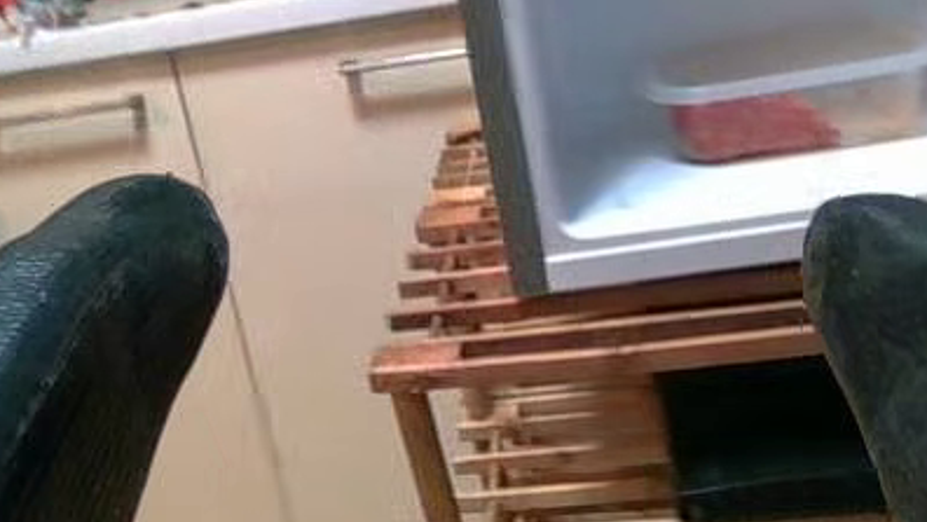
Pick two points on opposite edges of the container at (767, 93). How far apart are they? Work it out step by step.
Real span ≈ 16.2 cm
Opposite edges: (665, 106), (920, 75)
Apparent span = √((920 - 665)² + (106 - 75)²) = 257 px
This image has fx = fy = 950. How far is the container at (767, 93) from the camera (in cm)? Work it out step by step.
Distance from the camera = focal length × real span / apparent span = 950 × 16.2 / 257 = 59.9 cm
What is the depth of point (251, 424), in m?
1.154
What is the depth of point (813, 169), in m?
0.601
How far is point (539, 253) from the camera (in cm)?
58.1
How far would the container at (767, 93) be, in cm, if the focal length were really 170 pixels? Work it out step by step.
Distance from the camera = focal length × real span / apparent span = 170 × 16.2 / 257 = 10.7 cm
